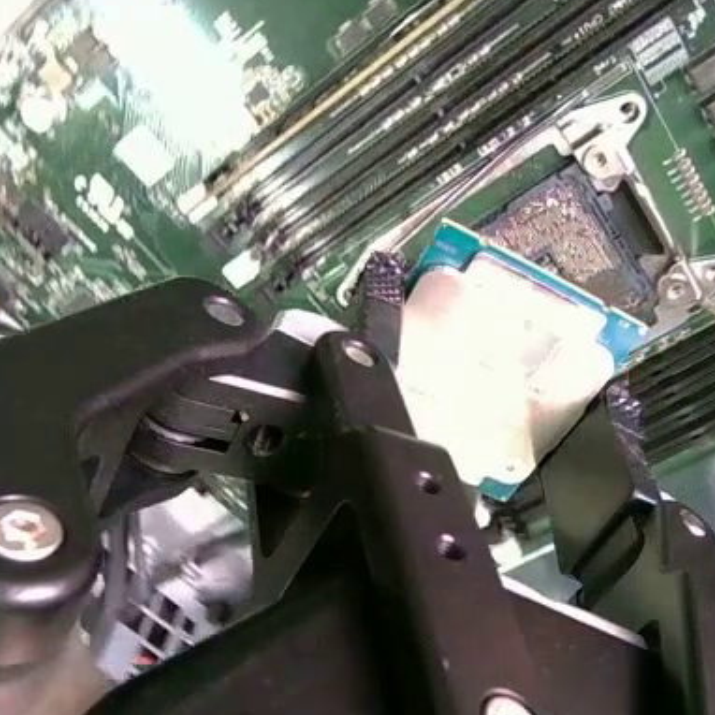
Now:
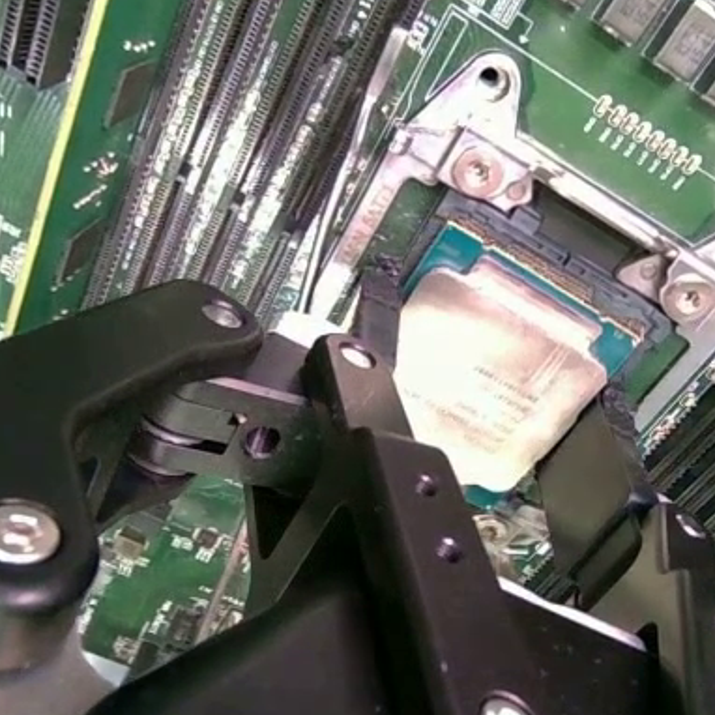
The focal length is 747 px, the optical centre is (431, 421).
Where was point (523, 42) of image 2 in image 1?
[655, 97]
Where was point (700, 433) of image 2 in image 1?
[637, 381]
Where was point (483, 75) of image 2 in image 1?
[624, 105]
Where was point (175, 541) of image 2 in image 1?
hidden
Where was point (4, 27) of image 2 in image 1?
out of view
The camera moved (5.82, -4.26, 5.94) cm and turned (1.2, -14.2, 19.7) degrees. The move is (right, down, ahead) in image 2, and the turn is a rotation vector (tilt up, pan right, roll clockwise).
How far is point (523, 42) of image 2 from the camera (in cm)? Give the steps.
Match in image 1: (655, 97)
Lens distortion: small
With the camera's turn undone = (655, 97) rotated by (-1.2, 14.2, -19.7) degrees = (733, -7)
Shift in x = 733 - 523 = 210 px
Pixels from centre = 733 - 431 = 302 px
Depth = (focal length * move right - pixels from centre * move ahead) / shift = (747 * 5.82 - 302 * 5.94) / 210 = (4347.54 - 1793.88) / 210 = 2553.66 / 210 = 12.2 cm
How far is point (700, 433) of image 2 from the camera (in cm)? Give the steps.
Match in image 1: (637, 381)
Lens distortion: small
With the camera's turn undone = (637, 381) rotated by (-1.2, 14.2, -19.7) degrees = (824, 285)
Shift in y = 285 - 433 = -148 px
Pixels from centre = 285 - 421 = -136 px
Depth = (focal length * move down - pixels from centre * move ahead) / shift = (747 * (-4.26) - (-136) * 5.94) / (-148) = (-3182.22 - (-807.84)) / (-148) = -2374.38 / (-148) = 16.0 cm
